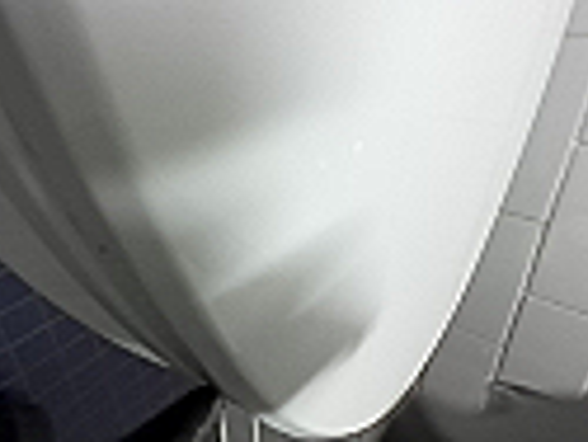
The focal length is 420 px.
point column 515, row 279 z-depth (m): 0.36
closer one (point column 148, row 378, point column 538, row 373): point column 538, row 373
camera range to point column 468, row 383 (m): 0.43
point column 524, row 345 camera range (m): 0.38
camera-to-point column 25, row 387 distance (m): 0.55
